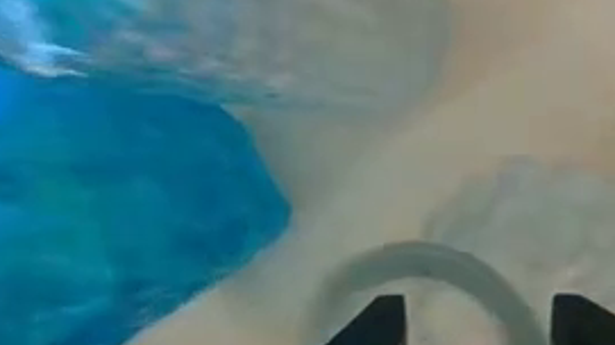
<question>The surface at [73, 305] or the surface at [273, 300], farther from camera? Tell me briefly.</question>
<answer>The surface at [273, 300], by depth.</answer>
<question>Does the surface at [62, 271] appear deeper in the image than the surface at [439, 293]? Yes or no?</question>
<answer>No</answer>
<question>Compute the depth of the surface at [538, 37] in camera coordinates. Report lengths in centimeters. Tell me briefly.</question>
<answer>Somewhere near 20.5 centimetres.</answer>
